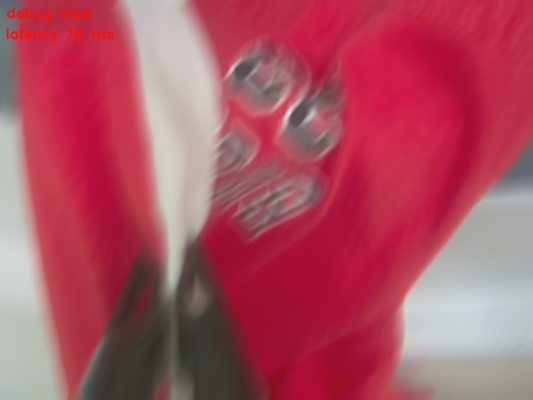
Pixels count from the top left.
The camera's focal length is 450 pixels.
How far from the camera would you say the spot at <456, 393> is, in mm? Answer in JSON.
{"estimate_mm": 276}
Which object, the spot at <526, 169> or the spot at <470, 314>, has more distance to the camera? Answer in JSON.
{"estimate": "spot at <470, 314>"}
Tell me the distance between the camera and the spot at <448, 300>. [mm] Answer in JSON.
{"estimate_mm": 204}
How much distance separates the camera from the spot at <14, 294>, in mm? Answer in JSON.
{"estimate_mm": 159}
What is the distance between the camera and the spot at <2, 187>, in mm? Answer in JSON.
{"estimate_mm": 130}
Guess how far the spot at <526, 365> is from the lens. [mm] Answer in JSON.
{"estimate_mm": 231}
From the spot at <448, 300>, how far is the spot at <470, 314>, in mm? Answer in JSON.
{"estimate_mm": 10}
